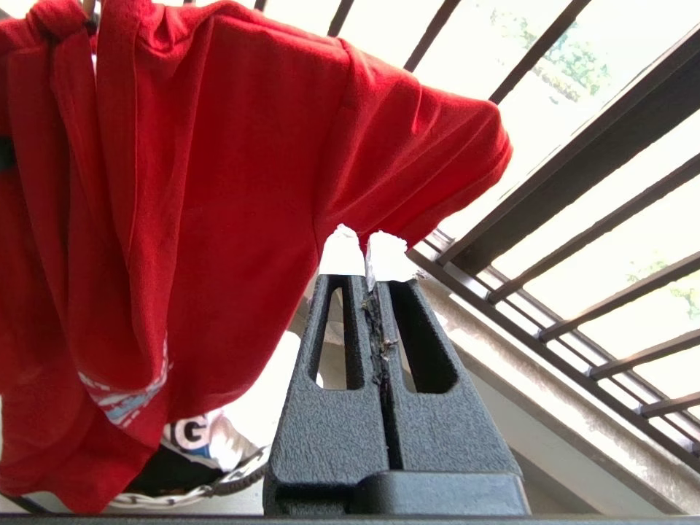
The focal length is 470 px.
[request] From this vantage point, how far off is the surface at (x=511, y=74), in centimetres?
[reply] 67.3 centimeters.
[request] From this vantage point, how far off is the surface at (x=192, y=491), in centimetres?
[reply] 56.5 centimeters.
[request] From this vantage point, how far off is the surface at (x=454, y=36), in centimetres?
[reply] 69.4 centimeters.
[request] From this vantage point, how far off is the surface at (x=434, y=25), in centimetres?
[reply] 66.4 centimeters.
